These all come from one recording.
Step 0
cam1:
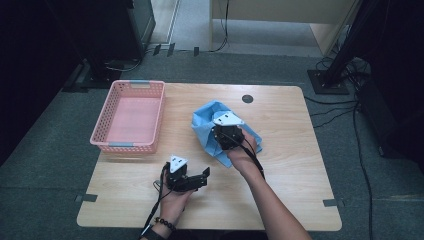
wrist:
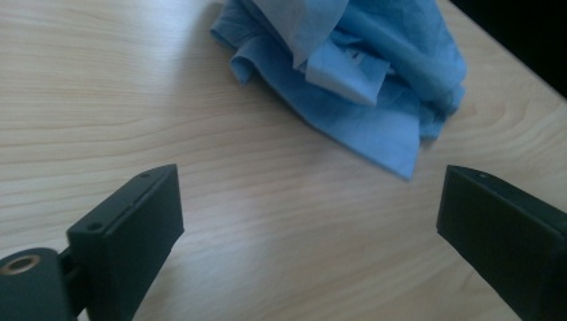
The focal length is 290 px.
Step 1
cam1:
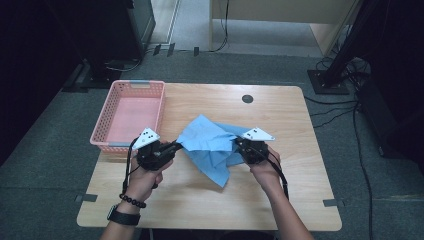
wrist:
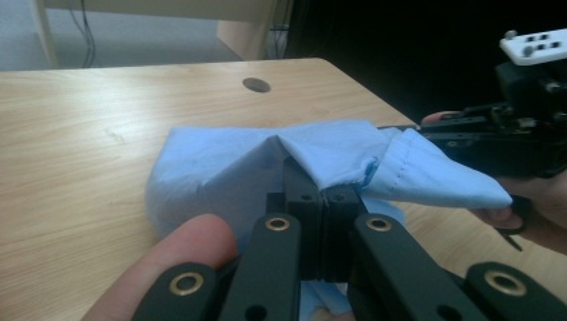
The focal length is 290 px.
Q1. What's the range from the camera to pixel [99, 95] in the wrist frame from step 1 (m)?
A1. 0.361m

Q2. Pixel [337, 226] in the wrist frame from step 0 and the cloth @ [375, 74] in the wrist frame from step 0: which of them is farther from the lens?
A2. The cloth @ [375, 74] in the wrist frame from step 0

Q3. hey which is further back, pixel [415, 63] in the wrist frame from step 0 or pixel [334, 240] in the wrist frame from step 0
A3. Pixel [415, 63] in the wrist frame from step 0

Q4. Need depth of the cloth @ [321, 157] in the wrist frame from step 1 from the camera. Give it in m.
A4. 0.106m

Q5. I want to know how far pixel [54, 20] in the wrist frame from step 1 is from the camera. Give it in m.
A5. 1.736m

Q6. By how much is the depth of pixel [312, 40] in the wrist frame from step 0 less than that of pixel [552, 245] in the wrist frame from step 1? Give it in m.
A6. 0.087m

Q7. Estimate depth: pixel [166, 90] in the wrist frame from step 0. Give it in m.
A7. 0.167m

